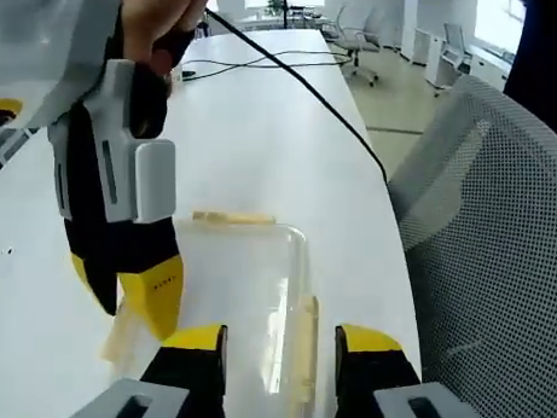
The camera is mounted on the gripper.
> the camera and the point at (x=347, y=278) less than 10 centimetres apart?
No.
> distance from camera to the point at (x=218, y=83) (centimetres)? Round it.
Looks like 61 centimetres.
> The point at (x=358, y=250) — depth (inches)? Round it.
Approximately 9 inches.
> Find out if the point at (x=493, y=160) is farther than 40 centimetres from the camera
No.
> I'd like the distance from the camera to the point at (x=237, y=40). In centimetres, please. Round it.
The point at (x=237, y=40) sits about 117 centimetres away.
